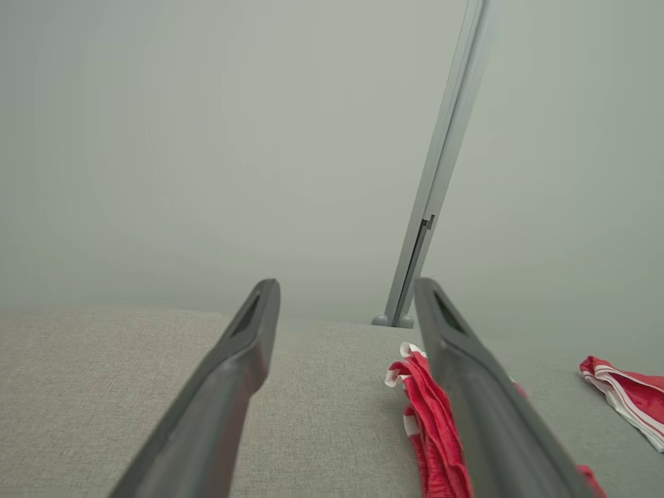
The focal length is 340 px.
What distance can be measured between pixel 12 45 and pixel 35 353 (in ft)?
1.759

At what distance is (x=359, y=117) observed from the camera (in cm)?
68.0

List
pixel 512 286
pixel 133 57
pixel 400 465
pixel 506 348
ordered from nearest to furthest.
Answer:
pixel 400 465 < pixel 506 348 < pixel 133 57 < pixel 512 286

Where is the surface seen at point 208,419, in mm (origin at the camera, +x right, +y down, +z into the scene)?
(-23, 32, 62)

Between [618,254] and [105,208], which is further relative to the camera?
[618,254]

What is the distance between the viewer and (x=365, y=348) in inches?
17.52

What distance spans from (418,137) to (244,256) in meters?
0.446

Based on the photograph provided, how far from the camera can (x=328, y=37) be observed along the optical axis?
0.628 meters

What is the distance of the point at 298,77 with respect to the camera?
64.3 centimetres

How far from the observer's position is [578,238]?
2.715 ft

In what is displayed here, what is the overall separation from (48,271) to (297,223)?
0.502 metres

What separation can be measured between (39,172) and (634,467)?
971 mm

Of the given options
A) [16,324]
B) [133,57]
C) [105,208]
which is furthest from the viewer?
[105,208]

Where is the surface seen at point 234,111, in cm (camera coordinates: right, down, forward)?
(-17.8, -25.5, 64.7)

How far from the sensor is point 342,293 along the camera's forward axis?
0.798 meters

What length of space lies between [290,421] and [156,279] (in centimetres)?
54.4

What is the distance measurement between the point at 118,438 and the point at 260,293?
0.864ft

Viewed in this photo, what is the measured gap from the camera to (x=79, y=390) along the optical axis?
30.6 cm

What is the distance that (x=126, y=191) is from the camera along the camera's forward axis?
2.183ft

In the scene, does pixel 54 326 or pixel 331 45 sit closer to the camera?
pixel 54 326

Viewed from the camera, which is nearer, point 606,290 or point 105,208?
point 105,208

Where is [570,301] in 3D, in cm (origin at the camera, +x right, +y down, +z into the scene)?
(66.9, 14.8, 88.9)

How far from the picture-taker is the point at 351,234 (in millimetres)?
755
